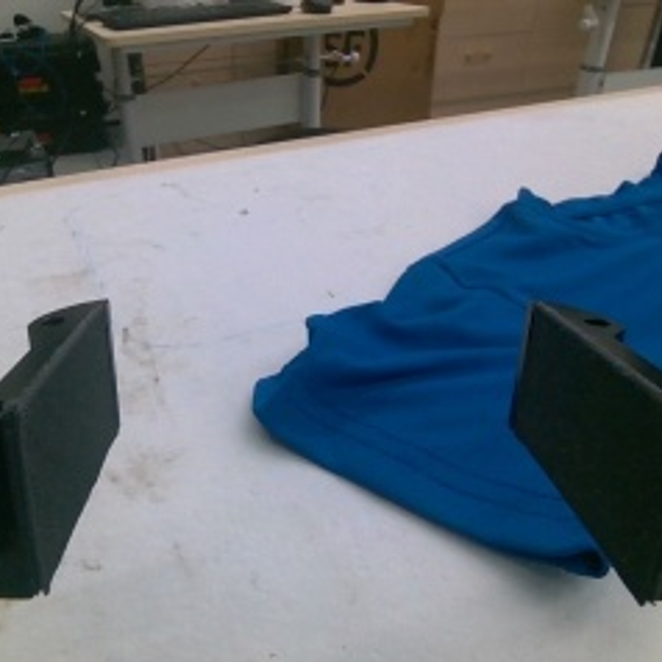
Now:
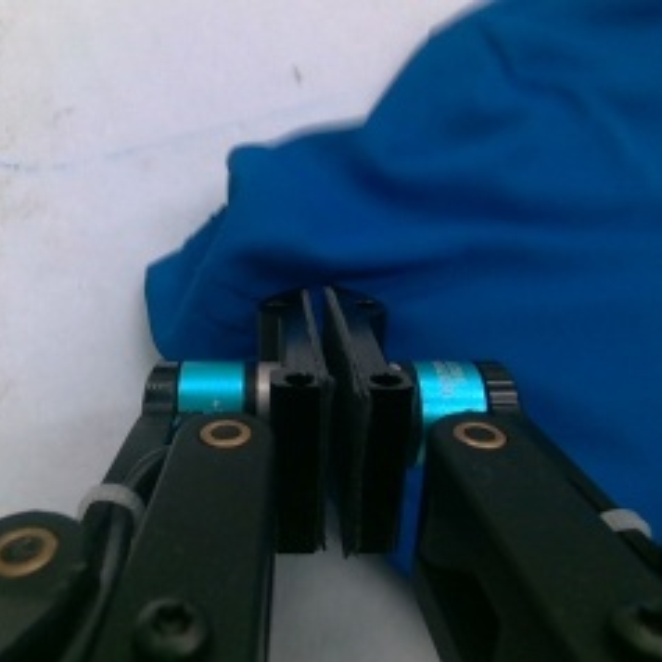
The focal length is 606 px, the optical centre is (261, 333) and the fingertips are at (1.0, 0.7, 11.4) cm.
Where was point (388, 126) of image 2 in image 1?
[393, 310]
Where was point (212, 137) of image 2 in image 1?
[284, 326]
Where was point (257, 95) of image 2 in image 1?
[308, 305]
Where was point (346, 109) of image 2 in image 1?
[369, 298]
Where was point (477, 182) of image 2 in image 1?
[453, 333]
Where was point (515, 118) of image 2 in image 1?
[468, 300]
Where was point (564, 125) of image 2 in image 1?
[499, 305]
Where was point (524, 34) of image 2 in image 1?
[465, 264]
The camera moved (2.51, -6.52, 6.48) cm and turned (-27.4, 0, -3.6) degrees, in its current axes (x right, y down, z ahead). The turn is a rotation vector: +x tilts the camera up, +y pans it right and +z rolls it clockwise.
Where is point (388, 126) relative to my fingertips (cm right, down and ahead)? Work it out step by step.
Same point in image 1: (393, 310)
Lens distortion: small
Corrected for the turn = (393, 310) rotated by (27.4, 0, 3.6) degrees = (424, 0)
Parallax in y = 0 - 126 = -126 px
Pixels from centre = 0 - 333 = -333 px
Depth = (focal length * move down - pixels from centre * move ahead) / parallax = (606 * (-6.52) - (-333) * 6.48) / (-126) = (-3951.12 - (-2157.84)) / (-126) = -1793.28 / (-126) = 14.2 cm
Right of the camera = (x - centre x) * depth / focal length = (388 - 261) * 14.2 / 606 = 3.0 cm
Down from the camera = (y - centre y) * depth / focal length = (126 - 333) * 14.2 / 606 = -4.9 cm
From the fingertips = (right, down, depth) - fingertips = (3.0, -4.9, 14.2) - (1.0, 0.7, 11.4) = (2.0, -5.6, 2.8) cm
Between the fingers? no
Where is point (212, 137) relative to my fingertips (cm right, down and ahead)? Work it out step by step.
Same point in image 1: (284, 326)
Lens distortion: small
Corrected for the turn = (284, 326) rotated by (27.4, 0, 3.6) degrees = (298, 12)
Parallax in y = 12 - 137 = -125 px
Pixels from centre = 12 - 333 = -321 px
Depth = (focal length * move down - pixels from centre * move ahead) / parallax = (606 * (-6.52) - (-321) * 6.48) / (-125) = (-3951.12 - (-2080.08)) / (-125) = -1871.04 / (-125) = 15.0 cm
Right of the camera = (x - centre x) * depth / focal length = (212 - 261) * 15.0 / 606 = -1.2 cm
Down from the camera = (y - centre y) * depth / focal length = (137 - 333) * 15.0 / 606 = -4.9 cm
From the fingertips = (right, down, depth) - fingertips = (-1.2, -4.9, 15.0) - (1.0, 0.7, 11.4) = (-2.2, -5.6, 3.6) cm
Between the fingers? no
